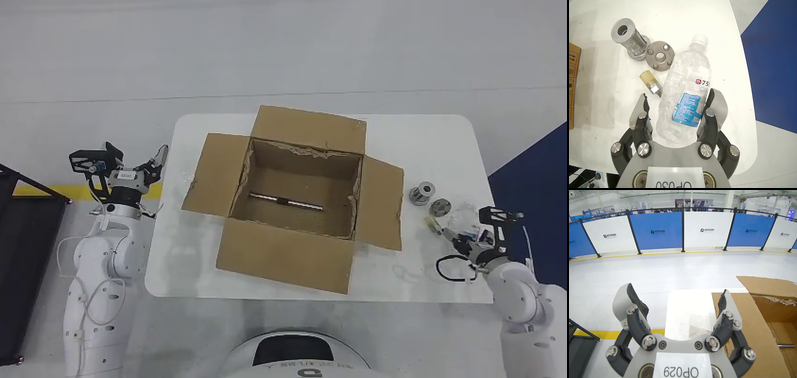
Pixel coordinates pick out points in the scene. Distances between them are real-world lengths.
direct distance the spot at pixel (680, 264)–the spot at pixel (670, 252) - 0.95 m
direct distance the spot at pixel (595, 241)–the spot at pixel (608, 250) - 0.41 m
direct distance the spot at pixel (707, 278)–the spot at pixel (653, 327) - 1.27 m
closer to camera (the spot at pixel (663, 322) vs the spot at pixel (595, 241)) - the spot at pixel (663, 322)
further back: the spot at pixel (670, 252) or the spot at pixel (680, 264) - the spot at pixel (670, 252)
